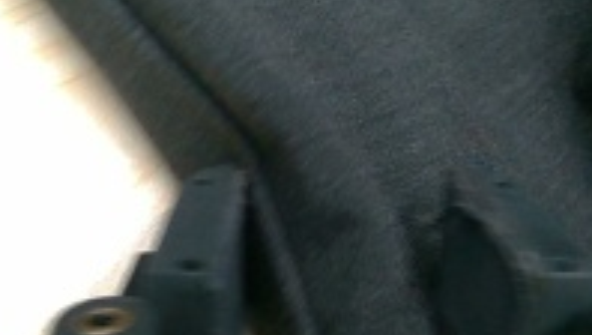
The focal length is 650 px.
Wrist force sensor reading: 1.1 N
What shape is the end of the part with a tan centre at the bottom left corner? Round
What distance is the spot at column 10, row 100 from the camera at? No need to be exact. Depth: 0.14 m.
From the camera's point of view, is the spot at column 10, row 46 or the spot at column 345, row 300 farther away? The farther one is the spot at column 10, row 46.
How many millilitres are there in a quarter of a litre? There are 250 millilitres in a quarter of a litre.
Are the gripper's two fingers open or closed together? The fingers are open, with a gap between them.
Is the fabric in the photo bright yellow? No, the fabric is dark grey.
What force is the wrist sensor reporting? 1.1 N
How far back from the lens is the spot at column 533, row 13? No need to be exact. I'd say 0.16 m.
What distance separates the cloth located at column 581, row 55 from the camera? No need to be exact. Close to 0.16 m.
